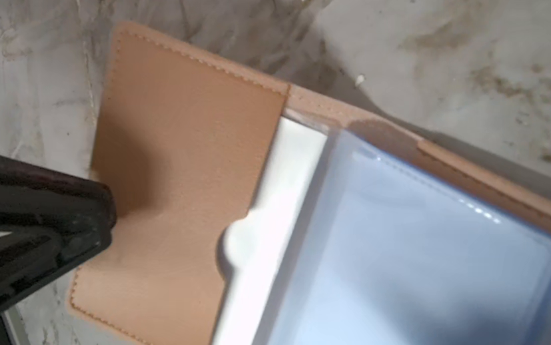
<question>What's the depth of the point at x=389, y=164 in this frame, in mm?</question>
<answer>Estimated at 116mm.</answer>
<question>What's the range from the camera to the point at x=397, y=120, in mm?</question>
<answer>Maybe 125mm.</answer>
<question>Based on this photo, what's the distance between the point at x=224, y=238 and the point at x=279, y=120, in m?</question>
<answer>Around 0.040m.</answer>
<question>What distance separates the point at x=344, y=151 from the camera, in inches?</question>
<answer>It's about 4.9in away.</answer>
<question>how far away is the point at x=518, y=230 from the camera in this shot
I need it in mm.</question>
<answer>Roughly 94mm from the viewpoint.</answer>
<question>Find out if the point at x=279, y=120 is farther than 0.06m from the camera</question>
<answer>yes</answer>
